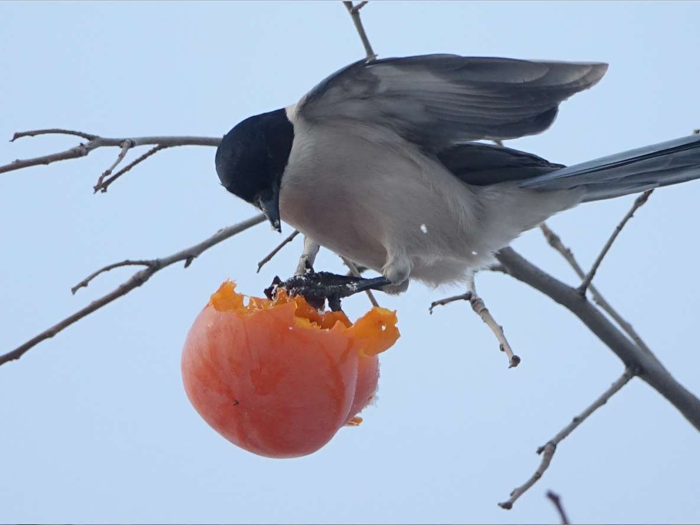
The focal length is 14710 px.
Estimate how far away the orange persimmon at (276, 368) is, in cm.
662.5
